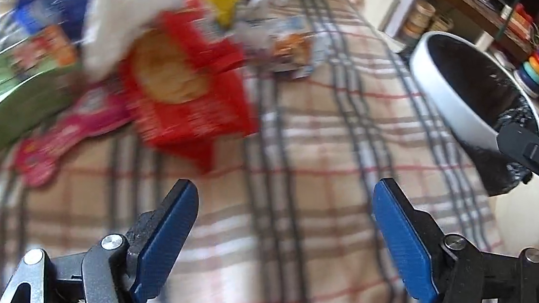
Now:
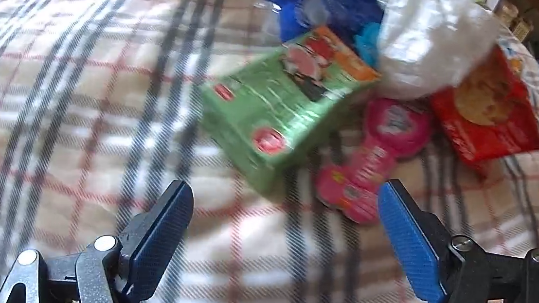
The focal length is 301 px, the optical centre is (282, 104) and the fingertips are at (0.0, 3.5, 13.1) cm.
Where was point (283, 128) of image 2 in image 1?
out of view
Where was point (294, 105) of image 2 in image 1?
[2, 88]
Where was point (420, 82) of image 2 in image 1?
[98, 61]
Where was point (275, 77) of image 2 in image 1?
out of view
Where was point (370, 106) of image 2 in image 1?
[76, 89]
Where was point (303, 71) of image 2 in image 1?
[22, 62]
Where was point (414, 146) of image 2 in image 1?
[105, 125]
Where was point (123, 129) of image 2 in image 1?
out of view
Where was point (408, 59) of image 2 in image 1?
[93, 41]
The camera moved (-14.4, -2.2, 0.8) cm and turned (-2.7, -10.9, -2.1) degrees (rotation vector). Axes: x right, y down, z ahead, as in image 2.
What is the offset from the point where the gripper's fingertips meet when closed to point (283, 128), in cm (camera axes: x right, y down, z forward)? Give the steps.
In image 1: out of view, so can't triangulate
Estimated depth ≈ 12.8 cm
Right of the camera = (x - centre x) · depth / focal length = (283 - 282) · 12.8 / 301 = 0.0 cm
Down from the camera = (y - centre y) · depth / focal length = (128 - 104) · 12.8 / 301 = 1.0 cm
From the fingertips = (right, down, depth) - fingertips = (0.0, 1.0, 12.8) - (0.0, 3.5, 13.1) = (0.0, -2.5, -0.3) cm
Would closing now pinch that exact spot? no
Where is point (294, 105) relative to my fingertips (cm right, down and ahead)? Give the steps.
In image 1: (2, 88)
Lens distortion: too large to triangulate
Estimated depth ≈ 13.9 cm
Right of the camera = (x - centre x) · depth / focal length = (294 - 282) · 13.9 / 301 = 0.6 cm
Down from the camera = (y - centre y) · depth / focal length = (105 - 104) · 13.9 / 301 = 0.0 cm
From the fingertips = (right, down, depth) - fingertips = (0.6, 0.0, 13.9) - (0.0, 3.5, 13.1) = (0.6, -3.5, 0.8) cm
Would closing now pinch that exact spot? no
